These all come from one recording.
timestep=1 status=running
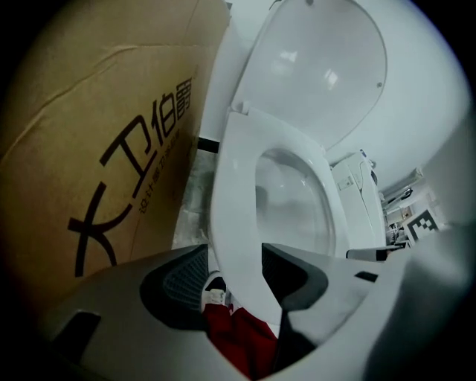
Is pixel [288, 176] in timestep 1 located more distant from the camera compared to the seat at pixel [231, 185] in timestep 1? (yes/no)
yes
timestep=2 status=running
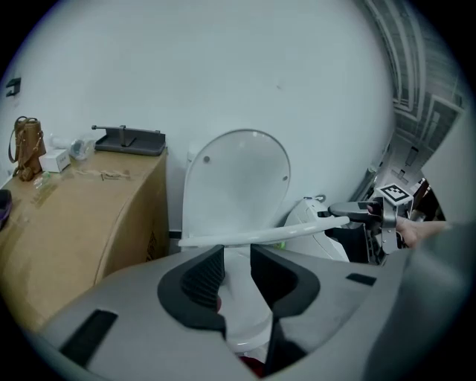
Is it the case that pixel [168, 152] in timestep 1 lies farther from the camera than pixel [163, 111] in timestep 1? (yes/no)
yes
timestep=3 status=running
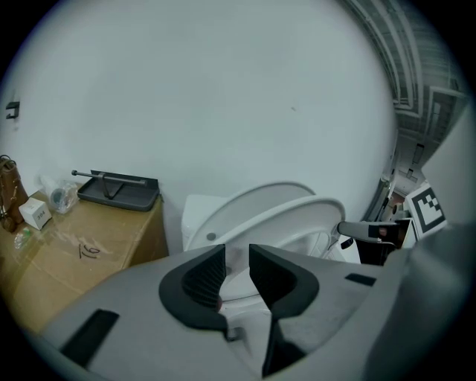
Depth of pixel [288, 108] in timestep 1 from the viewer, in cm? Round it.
Maybe 23 centimetres.
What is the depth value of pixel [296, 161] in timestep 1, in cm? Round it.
About 30 centimetres from the camera.
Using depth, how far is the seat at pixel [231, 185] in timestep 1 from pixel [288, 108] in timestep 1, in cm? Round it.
It's about 25 centimetres.
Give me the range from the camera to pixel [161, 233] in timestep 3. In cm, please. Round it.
36 centimetres, roughly.
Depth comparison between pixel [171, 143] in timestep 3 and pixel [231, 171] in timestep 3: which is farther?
My answer is pixel [231, 171] in timestep 3.
